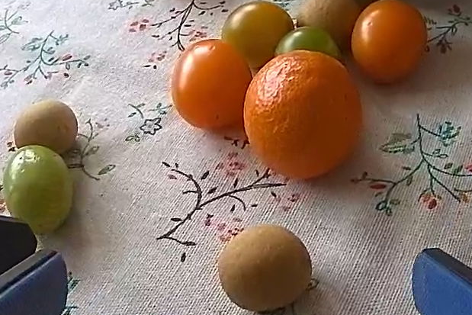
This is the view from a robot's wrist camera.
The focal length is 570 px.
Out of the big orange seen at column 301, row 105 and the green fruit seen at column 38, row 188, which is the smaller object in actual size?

the green fruit

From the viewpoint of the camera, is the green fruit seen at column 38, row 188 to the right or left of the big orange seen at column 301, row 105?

left

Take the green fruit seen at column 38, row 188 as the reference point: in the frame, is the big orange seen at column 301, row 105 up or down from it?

up

